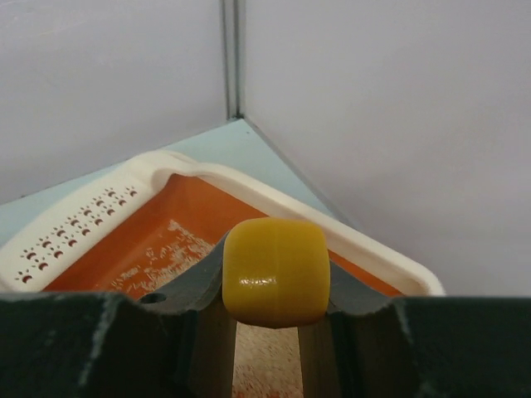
1. How wide do my fingers need to spread to hold the yellow-orange scoop? Measure in cm. Just the number.
2.5
